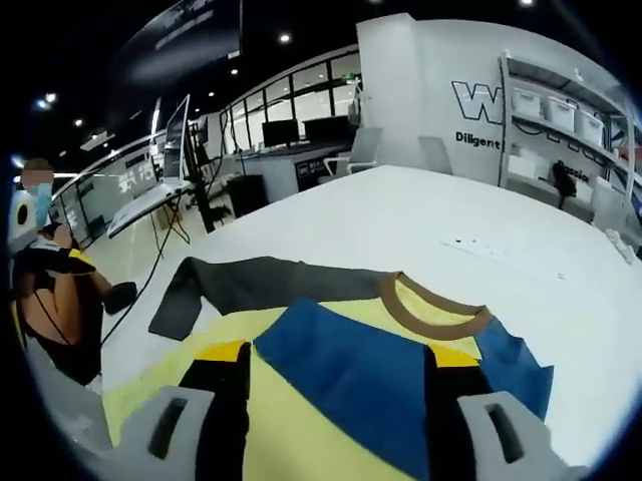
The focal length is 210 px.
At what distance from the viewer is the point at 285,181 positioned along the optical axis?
204.6cm

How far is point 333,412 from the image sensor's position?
0.434ft

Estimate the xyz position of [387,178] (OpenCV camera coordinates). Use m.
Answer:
(0.202, -0.263, 0.723)

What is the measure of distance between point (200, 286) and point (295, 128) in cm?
281.5

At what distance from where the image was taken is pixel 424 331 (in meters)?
0.190

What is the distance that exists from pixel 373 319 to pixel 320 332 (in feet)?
0.190

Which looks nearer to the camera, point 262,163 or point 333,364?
point 333,364

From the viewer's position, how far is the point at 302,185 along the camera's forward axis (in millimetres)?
2051

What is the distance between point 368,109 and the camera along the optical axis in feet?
6.525

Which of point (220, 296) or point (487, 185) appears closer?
point (220, 296)

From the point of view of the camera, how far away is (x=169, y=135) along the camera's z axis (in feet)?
1.471

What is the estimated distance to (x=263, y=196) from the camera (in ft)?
7.595

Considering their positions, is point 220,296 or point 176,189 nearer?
point 220,296

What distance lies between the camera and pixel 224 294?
0.856 ft

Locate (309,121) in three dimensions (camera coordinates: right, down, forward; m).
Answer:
(-0.392, -2.218, 3.129)

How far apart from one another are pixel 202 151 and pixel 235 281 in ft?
8.776

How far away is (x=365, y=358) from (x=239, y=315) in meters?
0.150

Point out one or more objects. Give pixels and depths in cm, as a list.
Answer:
- blue sleeve (341, 376): 16.1 cm
